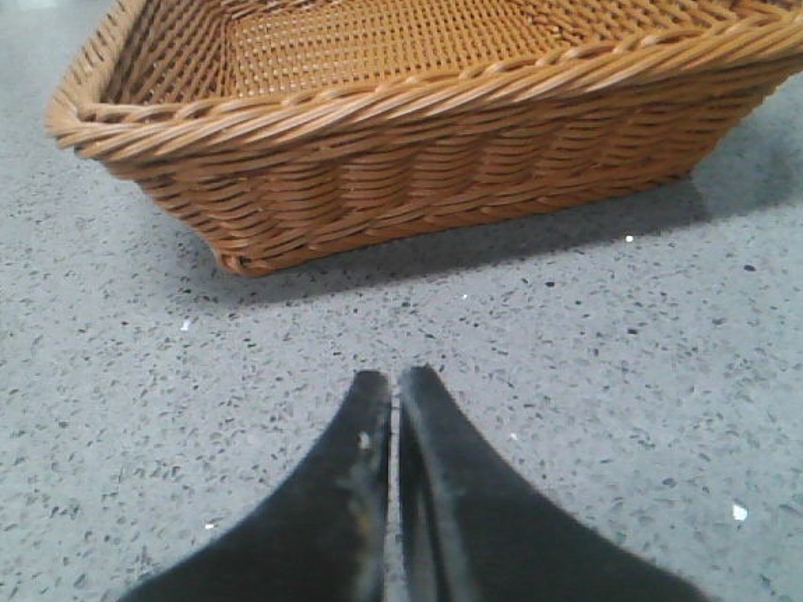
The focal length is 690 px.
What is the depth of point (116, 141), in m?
0.17
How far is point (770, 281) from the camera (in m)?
0.20
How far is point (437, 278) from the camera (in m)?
0.22
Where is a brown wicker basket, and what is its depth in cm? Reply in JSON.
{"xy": [430, 158], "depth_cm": 20.3}
